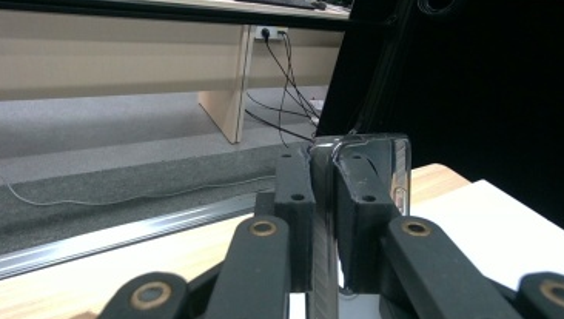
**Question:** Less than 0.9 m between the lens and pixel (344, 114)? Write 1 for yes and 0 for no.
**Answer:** 0

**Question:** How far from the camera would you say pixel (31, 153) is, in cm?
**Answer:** roughly 155.8 cm

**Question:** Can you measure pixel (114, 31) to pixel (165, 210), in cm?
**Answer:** roughly 73.4 cm

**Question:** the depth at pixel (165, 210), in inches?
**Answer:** roughly 54.7 in

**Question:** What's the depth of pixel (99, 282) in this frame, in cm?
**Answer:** roughly 38.3 cm

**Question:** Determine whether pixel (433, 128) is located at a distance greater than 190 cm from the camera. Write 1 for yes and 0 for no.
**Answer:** 0

